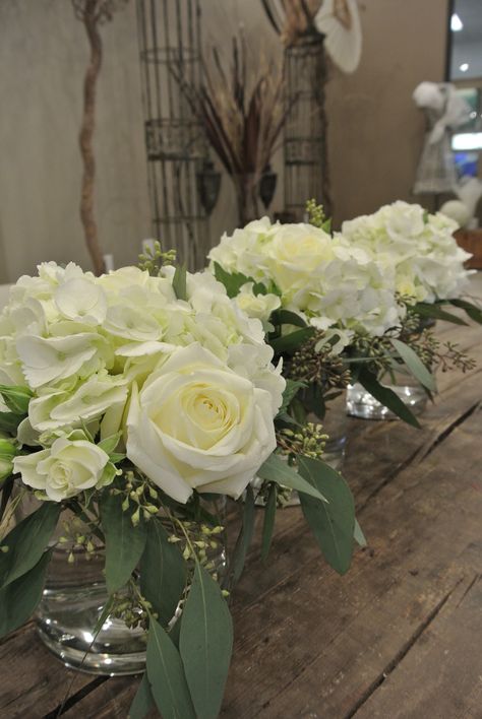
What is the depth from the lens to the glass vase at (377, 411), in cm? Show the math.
Edges: (345, 406), (424, 391)
Actual span across the view ~ 14.7 cm
Span in the image = sqrt((424 - 345)**2 + (406 - 391)**2) = 80 px
Focal length ~ 640 px
Depth = focal length * actual span / span in the image = 640 * 14.7 / 80 = 117.6 cm
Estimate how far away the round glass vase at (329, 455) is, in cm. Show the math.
Edges: (345, 393), (291, 507)
Actual span across the view ~ 18.2 cm
Span in the image = sqrt((345 - 291)**2 + (507 - 393)**2) = 126 px
Depth = focal length * actual span / span in the image = 640 * 18.2 / 126 = 92.4 cm
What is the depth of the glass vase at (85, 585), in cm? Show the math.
Edges: (62, 520), (140, 674)
Actual span across the view ~ 15.0 cm
Span in the image = sqrt((140 - 62)**2 + (674 - 520)**2) = 173 px
Depth = focal length * actual span / span in the image = 640 * 15.0 / 173 = 55.5 cm
